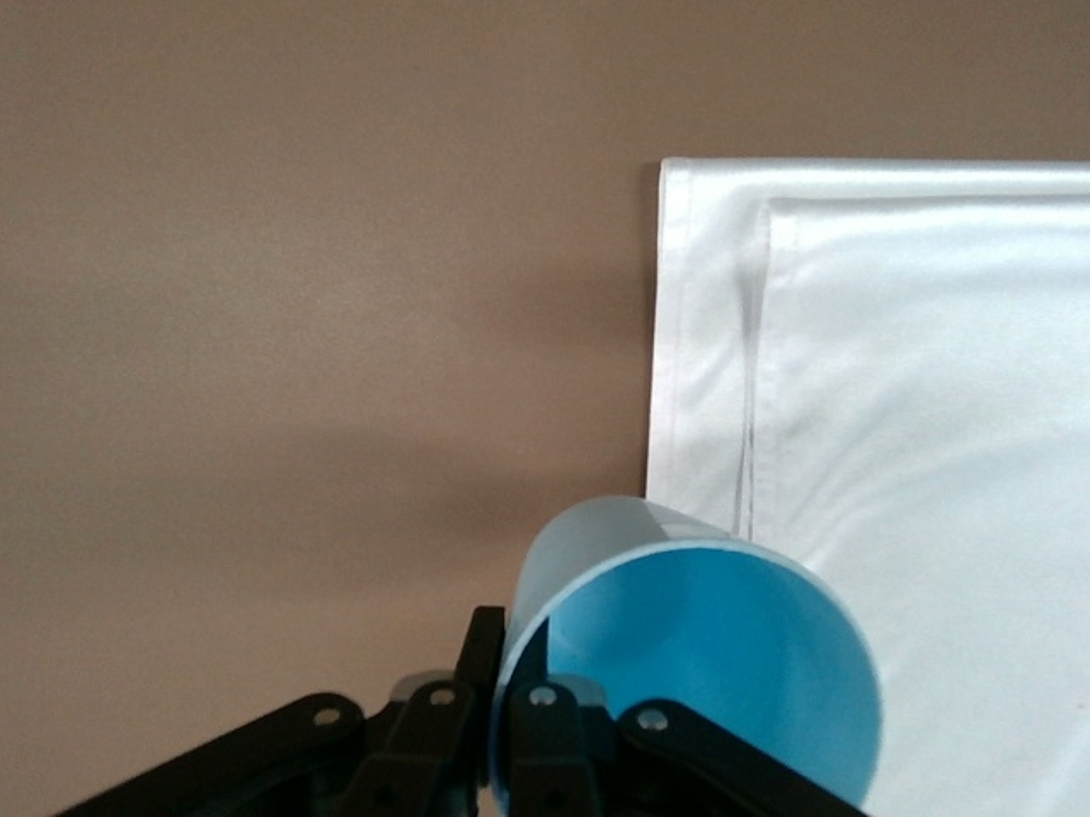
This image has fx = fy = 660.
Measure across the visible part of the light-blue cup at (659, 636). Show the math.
Actual size ~ 7.8 cm
Edges: (512, 613), (873, 671)
Apparent size = sqrt((873 - 512)**2 + (671 - 613)**2) = 366 px
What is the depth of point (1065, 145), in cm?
27.1
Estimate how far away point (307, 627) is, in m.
0.297
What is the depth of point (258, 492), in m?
0.287
